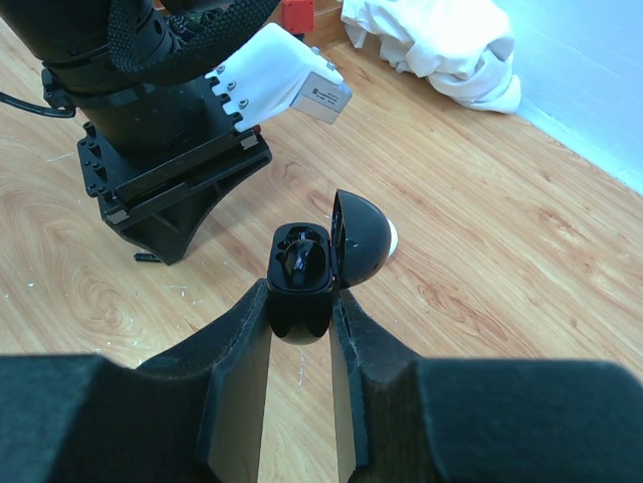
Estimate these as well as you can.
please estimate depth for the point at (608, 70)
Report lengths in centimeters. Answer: 47.2
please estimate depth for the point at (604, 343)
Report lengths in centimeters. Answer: 34.0
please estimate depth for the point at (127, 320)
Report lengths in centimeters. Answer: 26.4
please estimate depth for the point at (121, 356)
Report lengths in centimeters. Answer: 25.0
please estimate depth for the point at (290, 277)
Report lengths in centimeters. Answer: 11.5
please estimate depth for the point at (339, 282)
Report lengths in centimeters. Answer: 11.7
